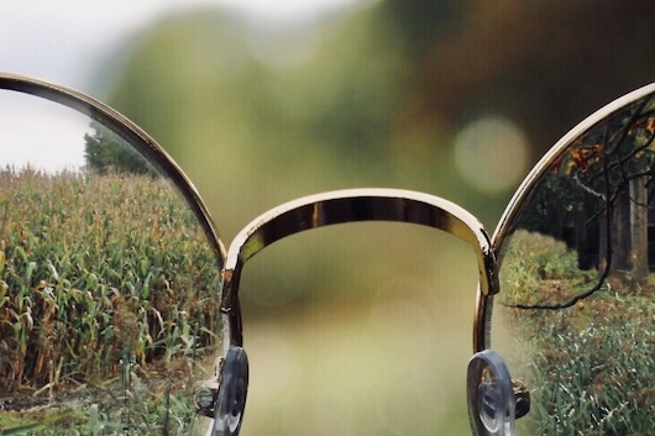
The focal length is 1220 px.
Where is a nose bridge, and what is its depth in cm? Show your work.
Location: (355, 214)
Edge pixels: (230, 245), (478, 220)
Span in pixels = sqrt((478 - 230)^2 + (245 - 220)^2) = 249 px
Real span: about 2.3 cm
Distance from the camera = focal length * real span / span in pixels = 1220 * 2.3 / 249 = 11.3 cm
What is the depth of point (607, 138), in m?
0.111
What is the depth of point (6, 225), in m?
0.111
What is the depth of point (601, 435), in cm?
11.8
